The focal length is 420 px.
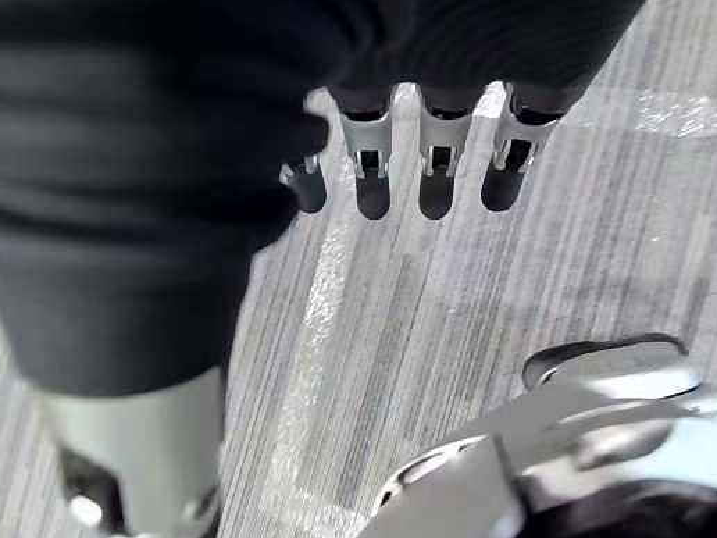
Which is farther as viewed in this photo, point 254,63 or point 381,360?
point 381,360

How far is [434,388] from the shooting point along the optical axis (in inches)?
21.89

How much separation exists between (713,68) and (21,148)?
663 mm

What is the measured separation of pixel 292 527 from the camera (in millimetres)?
614

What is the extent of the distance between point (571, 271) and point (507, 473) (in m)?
0.41

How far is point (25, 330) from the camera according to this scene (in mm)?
61

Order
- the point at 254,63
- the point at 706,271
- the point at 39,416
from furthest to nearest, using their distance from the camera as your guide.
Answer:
the point at 39,416
the point at 706,271
the point at 254,63

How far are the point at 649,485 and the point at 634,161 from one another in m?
0.48

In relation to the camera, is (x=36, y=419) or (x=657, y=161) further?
(x=36, y=419)

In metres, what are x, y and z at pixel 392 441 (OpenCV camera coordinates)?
(0.047, 0.238, 0.571)

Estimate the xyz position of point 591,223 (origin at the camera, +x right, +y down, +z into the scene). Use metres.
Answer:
(0.285, -0.056, 0.509)

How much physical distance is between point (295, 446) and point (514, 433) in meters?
0.51

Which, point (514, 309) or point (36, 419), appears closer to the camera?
point (514, 309)

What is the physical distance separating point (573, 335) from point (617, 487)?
1.342 feet

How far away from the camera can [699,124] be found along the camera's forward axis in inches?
18.95

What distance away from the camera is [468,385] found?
540mm

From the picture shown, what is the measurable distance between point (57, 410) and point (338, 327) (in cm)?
55.1

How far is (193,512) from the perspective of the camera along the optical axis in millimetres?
82

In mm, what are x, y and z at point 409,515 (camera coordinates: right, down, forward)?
(20, 96, 161)

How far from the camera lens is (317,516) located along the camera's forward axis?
0.60 m

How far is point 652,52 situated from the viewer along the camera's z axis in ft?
1.66

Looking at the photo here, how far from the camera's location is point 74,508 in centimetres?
7.4

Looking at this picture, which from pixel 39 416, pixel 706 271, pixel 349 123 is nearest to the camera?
pixel 349 123
